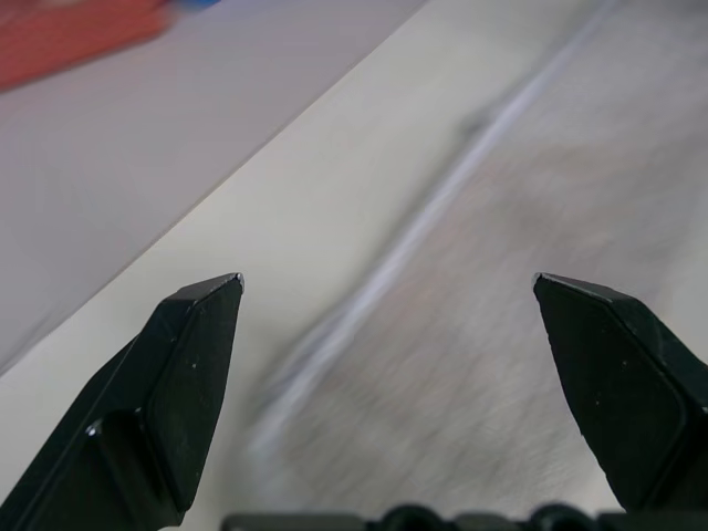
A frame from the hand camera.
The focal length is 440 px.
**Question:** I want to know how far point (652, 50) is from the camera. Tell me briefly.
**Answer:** The camera sees point (652, 50) at a depth of 29.3 cm.

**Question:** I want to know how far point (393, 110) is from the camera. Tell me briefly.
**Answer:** The camera sees point (393, 110) at a depth of 28.0 cm.

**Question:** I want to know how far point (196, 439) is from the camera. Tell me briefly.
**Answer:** The camera sees point (196, 439) at a depth of 7.4 cm.

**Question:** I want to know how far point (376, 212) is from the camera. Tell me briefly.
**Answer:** The camera sees point (376, 212) at a depth of 22.9 cm.

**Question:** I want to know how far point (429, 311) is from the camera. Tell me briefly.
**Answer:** The camera sees point (429, 311) at a depth of 19.3 cm.

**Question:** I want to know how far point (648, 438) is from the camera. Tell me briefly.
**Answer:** The camera sees point (648, 438) at a depth of 6.6 cm.

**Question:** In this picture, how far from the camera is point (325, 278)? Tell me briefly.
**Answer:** Point (325, 278) is at a depth of 20.8 cm.

